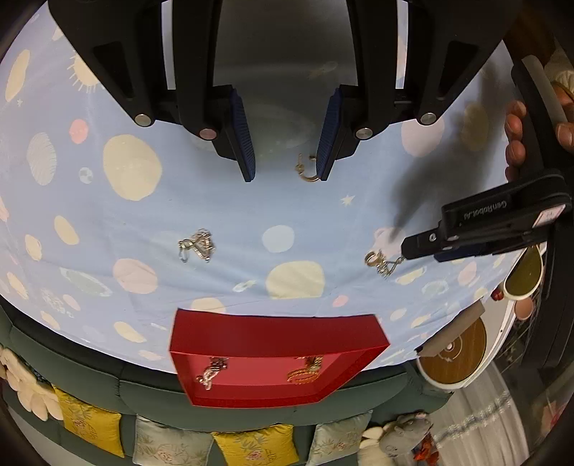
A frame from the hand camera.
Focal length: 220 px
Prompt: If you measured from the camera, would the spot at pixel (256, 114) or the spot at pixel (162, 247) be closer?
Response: the spot at pixel (256, 114)

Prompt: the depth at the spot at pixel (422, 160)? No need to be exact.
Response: 151 mm

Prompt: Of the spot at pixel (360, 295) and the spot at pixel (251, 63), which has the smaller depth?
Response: the spot at pixel (251, 63)

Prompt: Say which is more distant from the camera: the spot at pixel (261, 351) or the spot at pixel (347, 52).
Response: the spot at pixel (261, 351)

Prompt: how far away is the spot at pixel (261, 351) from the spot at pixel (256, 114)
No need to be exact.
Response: 191 mm

